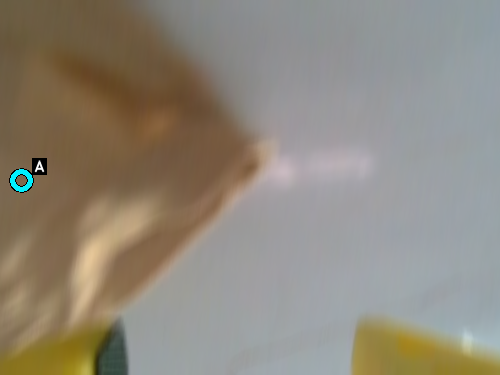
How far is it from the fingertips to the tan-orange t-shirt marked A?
7.5 cm
